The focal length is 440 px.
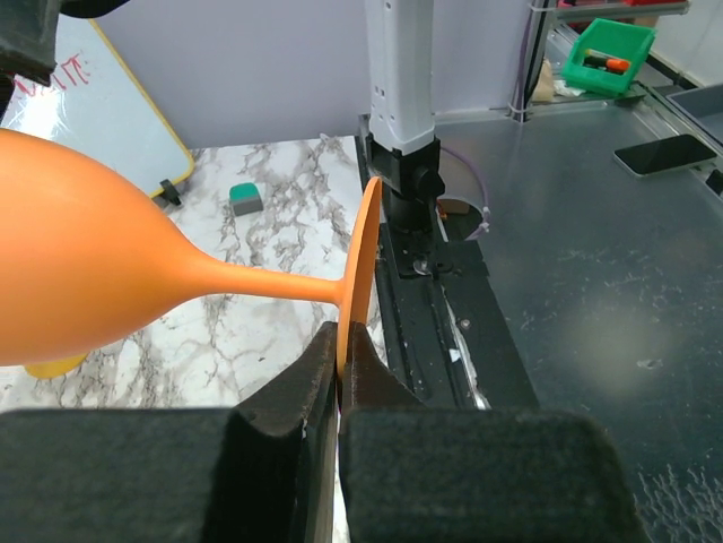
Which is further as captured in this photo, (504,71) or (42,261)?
(504,71)

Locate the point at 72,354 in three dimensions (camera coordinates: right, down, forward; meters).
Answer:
(-0.097, 0.026, 0.145)

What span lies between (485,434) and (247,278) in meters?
0.122

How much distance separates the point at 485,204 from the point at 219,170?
0.440 metres

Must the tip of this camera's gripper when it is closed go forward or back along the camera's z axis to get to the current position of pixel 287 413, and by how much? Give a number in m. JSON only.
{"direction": "back", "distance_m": 0.073}

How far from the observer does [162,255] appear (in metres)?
0.139

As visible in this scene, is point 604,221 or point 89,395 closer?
point 89,395

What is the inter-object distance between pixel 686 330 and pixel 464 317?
0.827ft

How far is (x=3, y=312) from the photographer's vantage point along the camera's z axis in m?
0.124

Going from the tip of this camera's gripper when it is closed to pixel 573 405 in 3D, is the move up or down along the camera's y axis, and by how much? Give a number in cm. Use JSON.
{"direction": "down", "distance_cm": 11.2}

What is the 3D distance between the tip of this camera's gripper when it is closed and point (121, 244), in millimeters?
74

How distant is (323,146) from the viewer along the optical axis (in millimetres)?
783

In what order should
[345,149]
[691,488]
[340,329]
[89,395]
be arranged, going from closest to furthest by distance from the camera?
[340,329] < [691,488] < [89,395] < [345,149]

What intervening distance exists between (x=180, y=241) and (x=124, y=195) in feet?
0.072

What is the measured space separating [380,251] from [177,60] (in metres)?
0.477

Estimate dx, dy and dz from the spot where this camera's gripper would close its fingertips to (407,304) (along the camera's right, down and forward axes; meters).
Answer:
(0.058, 0.015, 0.392)

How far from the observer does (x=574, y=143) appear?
0.764m

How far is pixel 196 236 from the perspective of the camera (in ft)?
2.084

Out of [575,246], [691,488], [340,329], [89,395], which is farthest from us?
[575,246]

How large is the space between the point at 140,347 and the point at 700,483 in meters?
0.584

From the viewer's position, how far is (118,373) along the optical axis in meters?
0.489

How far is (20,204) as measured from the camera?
4.75 inches

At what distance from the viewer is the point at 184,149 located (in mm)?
679

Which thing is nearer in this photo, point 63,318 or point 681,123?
point 63,318

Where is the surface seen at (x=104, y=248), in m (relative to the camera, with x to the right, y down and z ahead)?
(-0.077, -0.008, 0.129)

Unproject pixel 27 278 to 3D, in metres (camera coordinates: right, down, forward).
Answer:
(-0.094, 0.000, 0.122)

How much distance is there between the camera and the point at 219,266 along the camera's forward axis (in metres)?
0.145
